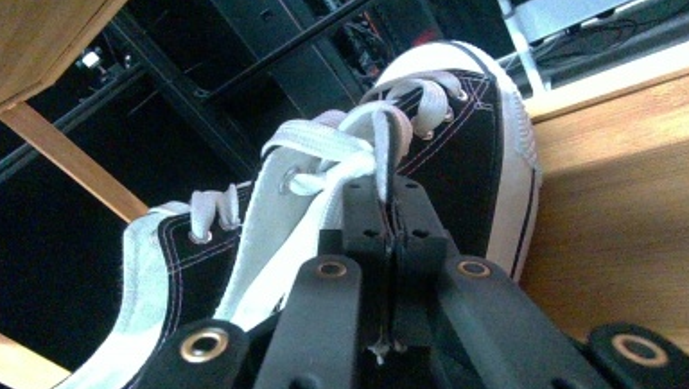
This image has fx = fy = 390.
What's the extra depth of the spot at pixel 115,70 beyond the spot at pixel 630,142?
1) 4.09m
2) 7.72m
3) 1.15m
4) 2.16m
3)
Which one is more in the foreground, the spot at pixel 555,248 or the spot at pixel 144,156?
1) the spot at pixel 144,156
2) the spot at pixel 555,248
2)
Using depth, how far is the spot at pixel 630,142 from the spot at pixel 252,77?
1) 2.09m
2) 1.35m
2)
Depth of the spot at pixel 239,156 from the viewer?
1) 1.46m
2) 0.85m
1)
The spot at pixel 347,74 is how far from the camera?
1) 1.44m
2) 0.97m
1)
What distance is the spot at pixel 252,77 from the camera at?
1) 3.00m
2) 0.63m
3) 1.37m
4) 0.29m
3)
